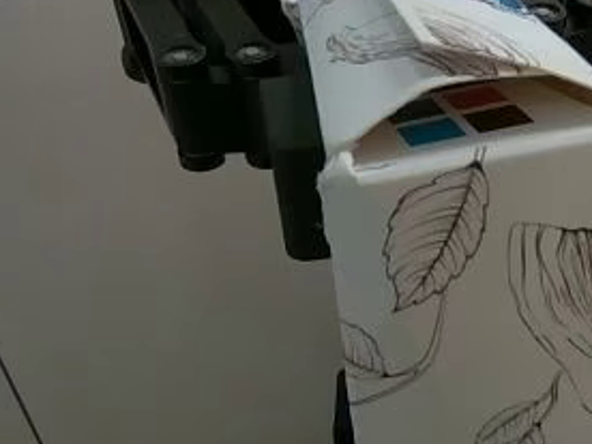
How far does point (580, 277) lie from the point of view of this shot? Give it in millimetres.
~102mm

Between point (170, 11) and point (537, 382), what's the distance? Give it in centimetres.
~9.1cm

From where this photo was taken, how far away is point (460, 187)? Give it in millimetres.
~95mm

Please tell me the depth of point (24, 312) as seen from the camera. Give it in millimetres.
~1022mm

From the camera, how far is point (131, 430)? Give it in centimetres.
~111.0cm

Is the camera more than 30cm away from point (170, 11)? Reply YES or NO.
NO

